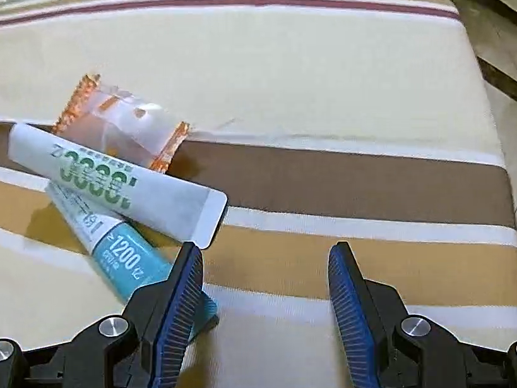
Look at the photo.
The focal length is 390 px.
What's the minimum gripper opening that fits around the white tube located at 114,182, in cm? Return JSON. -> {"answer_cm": 2.0}
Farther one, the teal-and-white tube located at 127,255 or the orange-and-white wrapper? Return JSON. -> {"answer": "orange-and-white wrapper"}
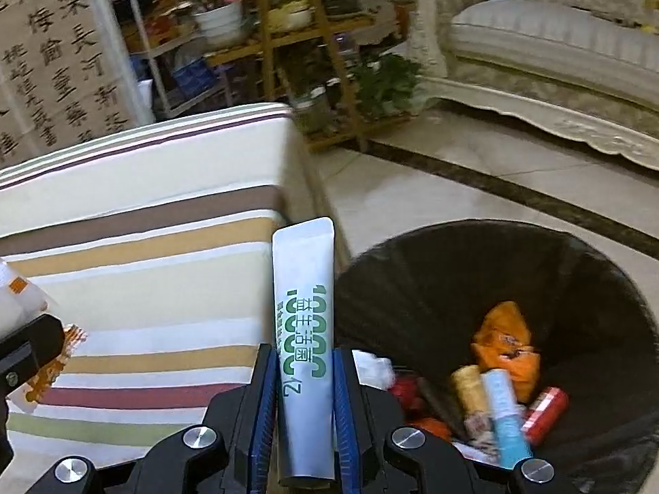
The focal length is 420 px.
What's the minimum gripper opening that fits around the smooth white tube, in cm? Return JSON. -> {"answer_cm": 1.6}
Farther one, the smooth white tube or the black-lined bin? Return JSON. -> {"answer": "black-lined bin"}
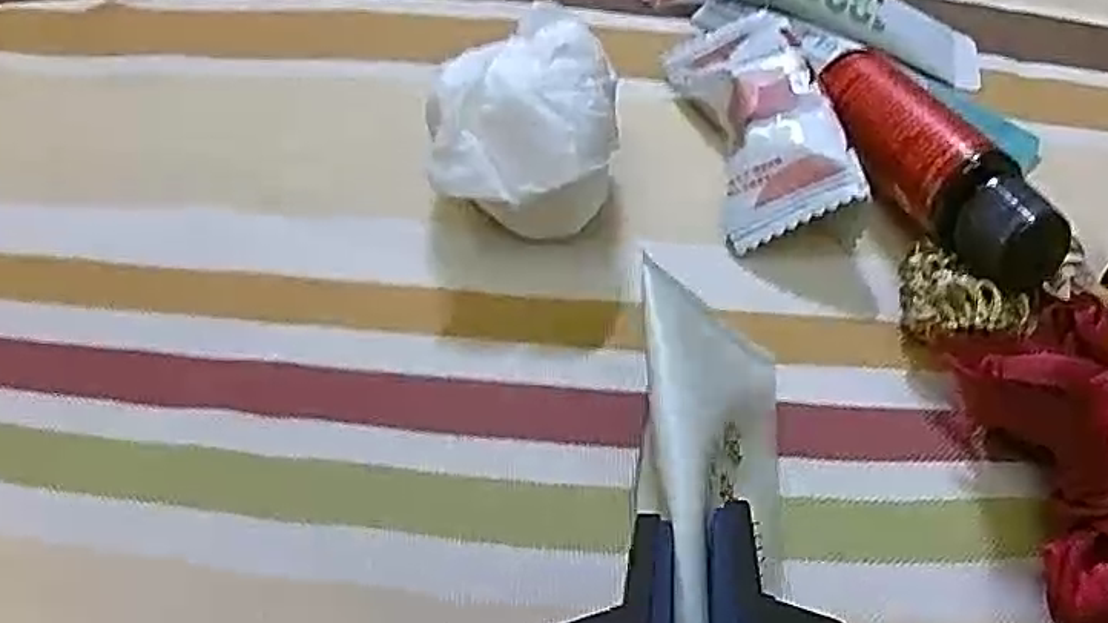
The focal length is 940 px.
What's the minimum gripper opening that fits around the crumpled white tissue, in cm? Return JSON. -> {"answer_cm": 3.6}
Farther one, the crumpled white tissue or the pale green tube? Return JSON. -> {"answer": "crumpled white tissue"}
